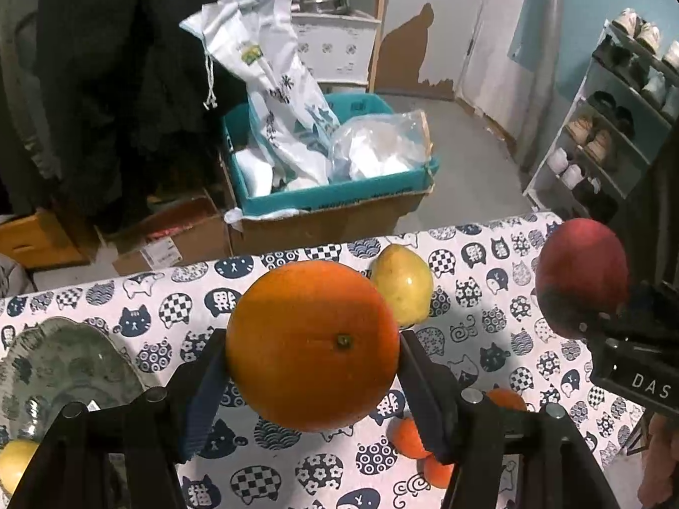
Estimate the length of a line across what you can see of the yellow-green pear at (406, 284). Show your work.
Actual span: about 8.0 cm
Edge pixels: (384, 248), (426, 317)
Span in the image = sqrt((426 - 384)^2 + (317 - 248)^2) = 81 px
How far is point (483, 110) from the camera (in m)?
1.47
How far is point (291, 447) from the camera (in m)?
0.22
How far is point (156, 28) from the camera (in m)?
0.32
